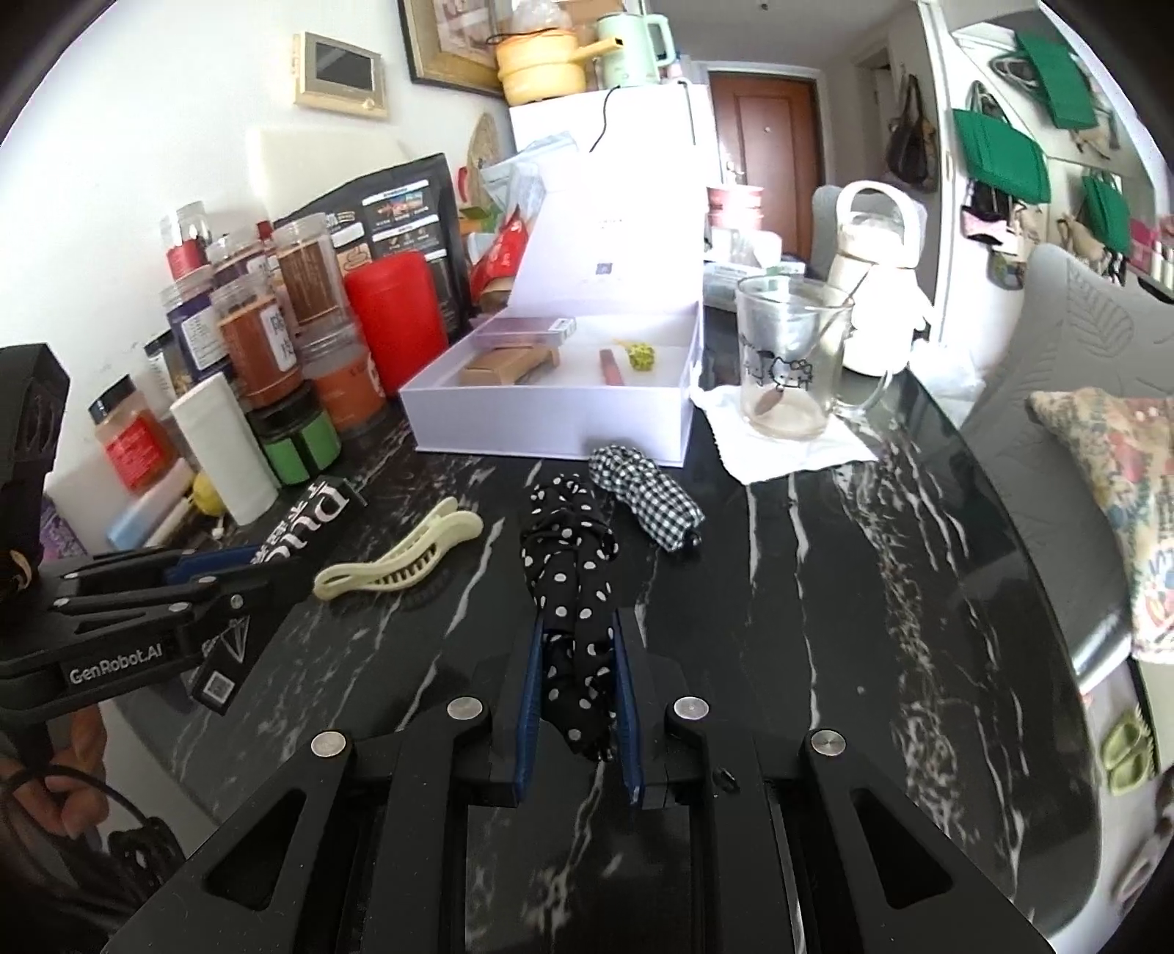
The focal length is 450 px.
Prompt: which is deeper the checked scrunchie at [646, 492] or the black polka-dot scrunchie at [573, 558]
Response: checked scrunchie

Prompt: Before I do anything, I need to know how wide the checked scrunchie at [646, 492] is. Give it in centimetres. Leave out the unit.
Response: 3.0

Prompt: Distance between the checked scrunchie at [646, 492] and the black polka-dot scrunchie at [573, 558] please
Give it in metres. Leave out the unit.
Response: 0.132

